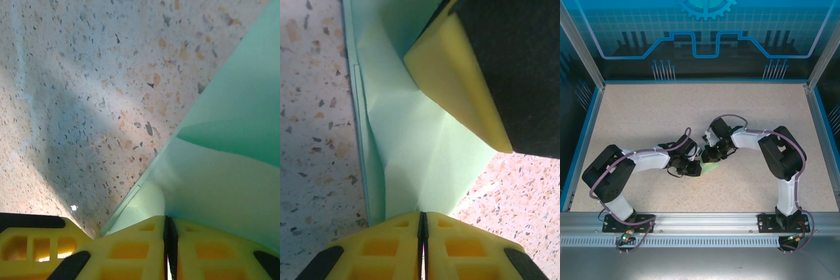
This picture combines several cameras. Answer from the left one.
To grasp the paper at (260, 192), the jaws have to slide right.
